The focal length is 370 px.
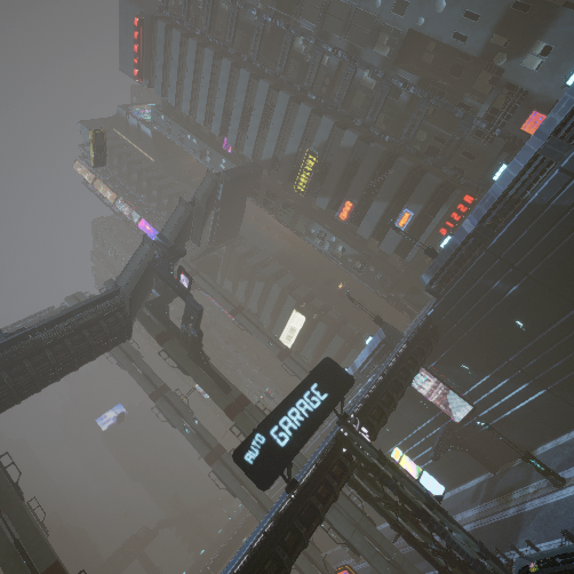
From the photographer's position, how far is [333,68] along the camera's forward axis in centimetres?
3794

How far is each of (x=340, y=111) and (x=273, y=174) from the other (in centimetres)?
1366

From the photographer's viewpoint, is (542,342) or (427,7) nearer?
(542,342)

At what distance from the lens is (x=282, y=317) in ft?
191

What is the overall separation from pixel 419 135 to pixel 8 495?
141 ft

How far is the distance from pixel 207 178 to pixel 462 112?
87.1 feet

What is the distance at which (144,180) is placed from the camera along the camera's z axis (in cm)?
6534

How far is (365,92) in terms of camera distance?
122ft

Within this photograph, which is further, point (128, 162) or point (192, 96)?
point (128, 162)

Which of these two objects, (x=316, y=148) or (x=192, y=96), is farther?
(x=192, y=96)

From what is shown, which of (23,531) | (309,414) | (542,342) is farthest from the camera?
(542,342)

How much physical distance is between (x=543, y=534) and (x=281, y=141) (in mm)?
39990

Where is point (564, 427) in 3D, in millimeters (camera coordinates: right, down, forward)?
(19238, 9762, 27011)

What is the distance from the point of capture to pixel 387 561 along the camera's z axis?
2590cm

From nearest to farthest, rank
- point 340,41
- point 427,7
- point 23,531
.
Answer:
point 23,531 → point 427,7 → point 340,41

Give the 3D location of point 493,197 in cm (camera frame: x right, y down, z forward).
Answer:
(1288, -567, 2380)

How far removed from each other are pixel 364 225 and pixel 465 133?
1257cm

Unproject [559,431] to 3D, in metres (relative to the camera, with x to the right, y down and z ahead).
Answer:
(19.17, 10.22, 27.36)

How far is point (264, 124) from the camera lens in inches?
1677

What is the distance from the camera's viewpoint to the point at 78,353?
24523 mm

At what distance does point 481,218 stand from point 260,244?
40727mm

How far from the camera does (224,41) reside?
42.6 meters

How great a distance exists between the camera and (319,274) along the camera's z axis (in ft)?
198
